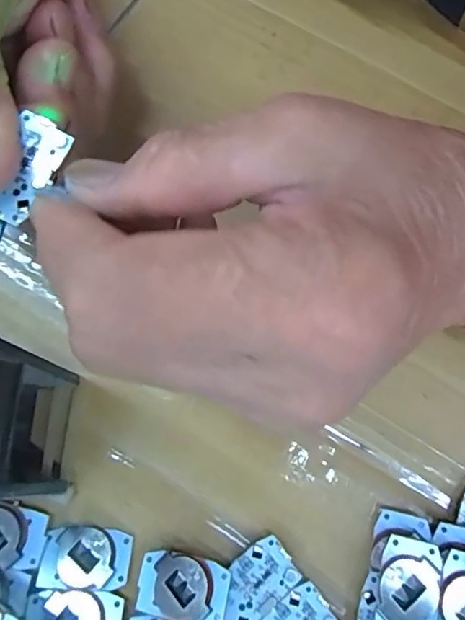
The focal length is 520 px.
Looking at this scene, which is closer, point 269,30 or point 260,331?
point 260,331

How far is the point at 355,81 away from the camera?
0.212m

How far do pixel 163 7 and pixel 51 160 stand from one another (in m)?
0.121

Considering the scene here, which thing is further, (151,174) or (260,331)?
(151,174)

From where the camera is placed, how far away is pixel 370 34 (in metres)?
0.215

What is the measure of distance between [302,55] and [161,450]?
0.558 feet

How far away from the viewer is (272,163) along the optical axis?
118 mm

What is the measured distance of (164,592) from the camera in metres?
0.169

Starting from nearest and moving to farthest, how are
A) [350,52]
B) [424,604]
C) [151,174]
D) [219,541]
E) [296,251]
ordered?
[296,251], [151,174], [424,604], [219,541], [350,52]

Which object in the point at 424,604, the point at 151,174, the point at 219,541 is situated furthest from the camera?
the point at 219,541

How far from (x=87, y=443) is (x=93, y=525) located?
1.06 inches

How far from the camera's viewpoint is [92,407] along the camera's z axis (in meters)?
0.193

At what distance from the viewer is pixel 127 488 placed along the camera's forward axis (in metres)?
0.188

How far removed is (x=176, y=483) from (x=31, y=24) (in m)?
0.156

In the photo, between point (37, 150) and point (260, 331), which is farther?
point (37, 150)

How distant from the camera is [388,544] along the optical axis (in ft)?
0.550

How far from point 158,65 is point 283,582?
202 mm

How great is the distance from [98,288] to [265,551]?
0.119 meters

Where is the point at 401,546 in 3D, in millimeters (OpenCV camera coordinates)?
(53, 74, 166)

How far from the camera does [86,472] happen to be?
0.189 metres

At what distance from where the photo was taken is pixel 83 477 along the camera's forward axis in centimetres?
18.9

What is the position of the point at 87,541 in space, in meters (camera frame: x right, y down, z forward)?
(-0.048, 0.076, 0.181)

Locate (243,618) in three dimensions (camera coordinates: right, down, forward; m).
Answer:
(0.004, 0.098, 0.173)
